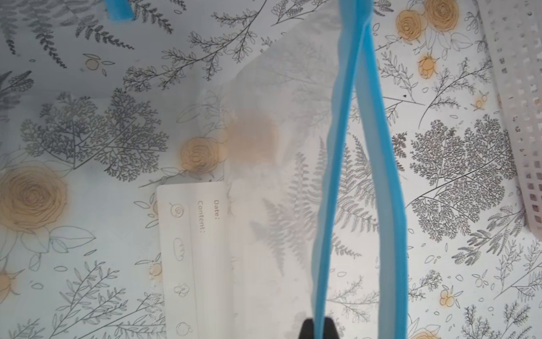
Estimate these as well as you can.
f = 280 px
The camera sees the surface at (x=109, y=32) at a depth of 8 inches.
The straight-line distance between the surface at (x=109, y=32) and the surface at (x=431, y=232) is 12 inches.
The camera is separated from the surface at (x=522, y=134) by 9 inches.
